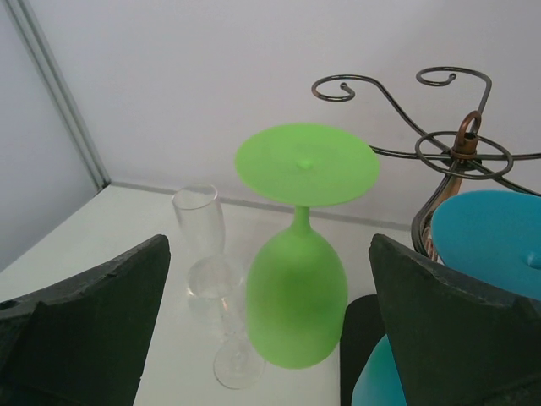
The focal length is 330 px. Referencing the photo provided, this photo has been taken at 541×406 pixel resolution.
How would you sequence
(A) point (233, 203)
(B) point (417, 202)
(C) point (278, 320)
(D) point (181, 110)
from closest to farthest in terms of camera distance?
(C) point (278, 320), (B) point (417, 202), (D) point (181, 110), (A) point (233, 203)

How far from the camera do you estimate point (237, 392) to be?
40.8 centimetres

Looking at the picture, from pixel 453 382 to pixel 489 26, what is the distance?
1.603 ft

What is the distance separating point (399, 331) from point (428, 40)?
45.9 cm

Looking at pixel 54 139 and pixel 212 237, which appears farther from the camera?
pixel 54 139

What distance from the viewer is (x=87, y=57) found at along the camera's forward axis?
0.652 metres

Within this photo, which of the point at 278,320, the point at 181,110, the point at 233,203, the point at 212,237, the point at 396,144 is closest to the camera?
the point at 278,320

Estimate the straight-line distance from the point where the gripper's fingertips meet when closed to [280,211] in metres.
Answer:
0.542

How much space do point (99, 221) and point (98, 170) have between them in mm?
189

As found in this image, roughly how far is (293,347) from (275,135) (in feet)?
0.500

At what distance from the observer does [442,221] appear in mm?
135

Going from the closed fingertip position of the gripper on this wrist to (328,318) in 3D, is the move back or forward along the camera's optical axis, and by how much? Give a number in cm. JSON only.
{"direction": "forward", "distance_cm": 7.6}

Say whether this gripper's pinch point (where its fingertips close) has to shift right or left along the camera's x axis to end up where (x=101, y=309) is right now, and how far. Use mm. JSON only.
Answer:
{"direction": "left", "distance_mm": 45}

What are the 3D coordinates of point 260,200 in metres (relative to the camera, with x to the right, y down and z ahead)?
(-0.027, -0.006, 0.734)

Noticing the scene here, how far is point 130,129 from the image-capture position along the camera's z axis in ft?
2.404

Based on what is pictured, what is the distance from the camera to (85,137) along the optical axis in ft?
2.581

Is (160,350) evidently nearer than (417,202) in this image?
Yes

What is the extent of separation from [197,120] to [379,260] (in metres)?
0.587

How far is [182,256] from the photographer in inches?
23.96

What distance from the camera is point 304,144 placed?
0.603ft

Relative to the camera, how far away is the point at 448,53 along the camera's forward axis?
45.0 centimetres

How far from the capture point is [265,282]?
0.750 ft

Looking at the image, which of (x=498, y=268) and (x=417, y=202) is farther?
(x=417, y=202)

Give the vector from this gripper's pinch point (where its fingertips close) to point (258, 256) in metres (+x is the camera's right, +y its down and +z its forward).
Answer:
(-0.009, 0.023, 0.094)

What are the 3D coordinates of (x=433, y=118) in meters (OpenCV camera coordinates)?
(0.248, -0.130, 0.509)

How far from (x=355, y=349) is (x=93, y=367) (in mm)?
402

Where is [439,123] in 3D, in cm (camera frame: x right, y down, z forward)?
(25.9, -12.3, 51.0)
